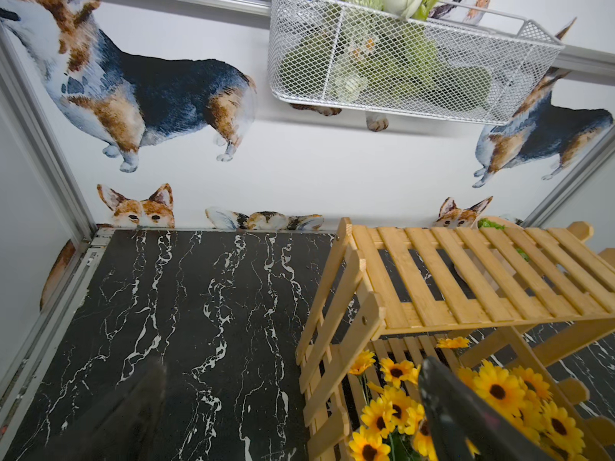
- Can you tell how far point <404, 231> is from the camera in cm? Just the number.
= 26.7
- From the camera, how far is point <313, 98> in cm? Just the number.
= 35.1
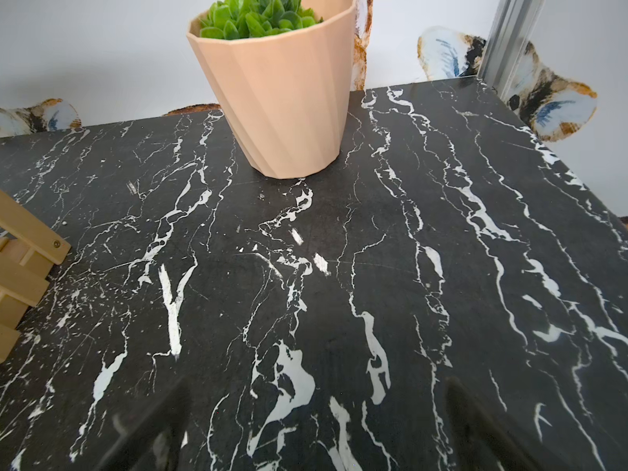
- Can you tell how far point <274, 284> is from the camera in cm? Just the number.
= 20.4
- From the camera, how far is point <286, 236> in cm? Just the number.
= 23.2
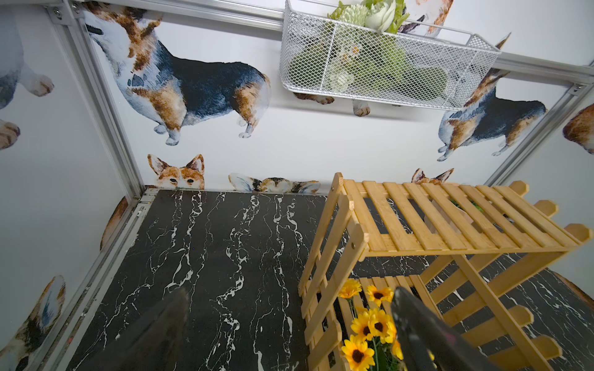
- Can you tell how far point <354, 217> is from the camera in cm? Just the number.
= 22.4
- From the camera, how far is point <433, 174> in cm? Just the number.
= 73.3
